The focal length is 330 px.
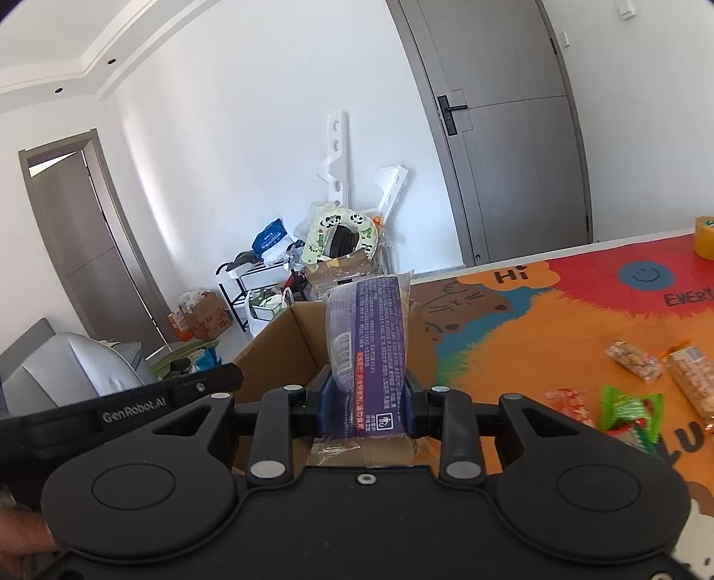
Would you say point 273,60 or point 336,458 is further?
point 273,60

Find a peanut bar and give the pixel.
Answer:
(634,359)

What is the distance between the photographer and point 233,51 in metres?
1.571

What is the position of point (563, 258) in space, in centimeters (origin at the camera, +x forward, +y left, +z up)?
(47.6, -32.1, 5.9)

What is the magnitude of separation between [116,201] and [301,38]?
1.912 meters

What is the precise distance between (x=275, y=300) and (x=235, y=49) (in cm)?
163.8

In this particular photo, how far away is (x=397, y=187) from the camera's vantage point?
1747 millimetres

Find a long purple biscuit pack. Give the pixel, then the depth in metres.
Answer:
(371, 344), 0.136 metres

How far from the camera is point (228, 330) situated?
2.438 meters

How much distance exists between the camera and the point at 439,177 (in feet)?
5.805

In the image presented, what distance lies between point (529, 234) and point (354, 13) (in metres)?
1.663

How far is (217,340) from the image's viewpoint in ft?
7.689

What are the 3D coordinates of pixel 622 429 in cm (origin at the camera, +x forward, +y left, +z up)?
(18.4, -19.5, -10.3)

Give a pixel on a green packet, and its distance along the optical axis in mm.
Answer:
(629,411), 189 mm

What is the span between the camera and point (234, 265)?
6.968 ft

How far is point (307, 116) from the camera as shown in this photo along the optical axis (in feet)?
5.690

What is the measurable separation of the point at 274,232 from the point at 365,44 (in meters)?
1.291

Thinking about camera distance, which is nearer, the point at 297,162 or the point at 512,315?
the point at 512,315

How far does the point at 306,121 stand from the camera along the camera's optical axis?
5.730ft

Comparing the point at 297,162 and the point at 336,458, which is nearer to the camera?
the point at 336,458

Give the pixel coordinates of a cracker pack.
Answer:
(694, 379)
